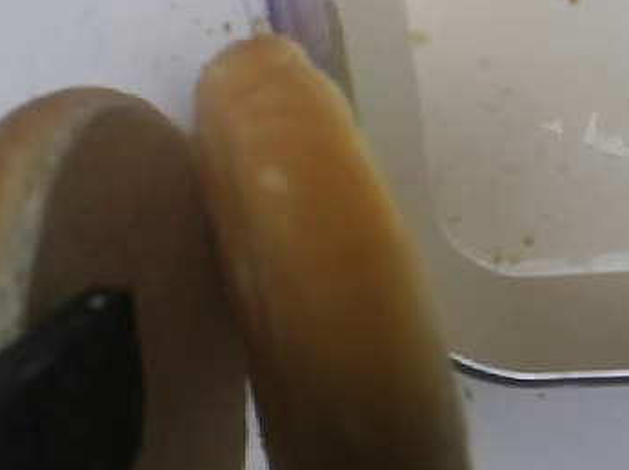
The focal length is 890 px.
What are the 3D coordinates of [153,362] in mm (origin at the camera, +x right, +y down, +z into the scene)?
(-25, 20, 147)

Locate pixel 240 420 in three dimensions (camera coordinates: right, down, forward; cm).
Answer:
(-1.3, 3.4, 17.3)

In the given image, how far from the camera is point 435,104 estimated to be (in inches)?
6.92

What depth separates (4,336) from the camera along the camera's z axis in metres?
0.12

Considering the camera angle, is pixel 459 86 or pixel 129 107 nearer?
pixel 129 107

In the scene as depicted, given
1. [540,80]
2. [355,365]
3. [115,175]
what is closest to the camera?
[355,365]

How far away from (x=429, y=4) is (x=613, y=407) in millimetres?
100

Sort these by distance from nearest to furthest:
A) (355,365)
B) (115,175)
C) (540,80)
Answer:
(355,365), (115,175), (540,80)

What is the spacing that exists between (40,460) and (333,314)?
33 mm

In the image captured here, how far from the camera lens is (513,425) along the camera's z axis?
0.21 m

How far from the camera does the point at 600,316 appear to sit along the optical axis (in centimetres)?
17.7

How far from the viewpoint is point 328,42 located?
17.8 cm

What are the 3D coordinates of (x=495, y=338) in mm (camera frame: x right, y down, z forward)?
(36, 21, 177)

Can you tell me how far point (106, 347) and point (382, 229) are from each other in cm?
3.7

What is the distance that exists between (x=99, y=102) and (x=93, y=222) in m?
0.02

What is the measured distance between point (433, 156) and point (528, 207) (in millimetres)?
22

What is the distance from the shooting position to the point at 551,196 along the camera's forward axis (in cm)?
17.9

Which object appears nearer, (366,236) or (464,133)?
(366,236)

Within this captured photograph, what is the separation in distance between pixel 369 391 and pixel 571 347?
0.286 feet

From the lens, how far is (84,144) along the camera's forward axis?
13.4 centimetres

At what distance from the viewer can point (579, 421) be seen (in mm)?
204

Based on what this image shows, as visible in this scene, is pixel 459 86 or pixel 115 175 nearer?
pixel 115 175

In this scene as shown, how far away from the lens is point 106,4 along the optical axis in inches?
7.25
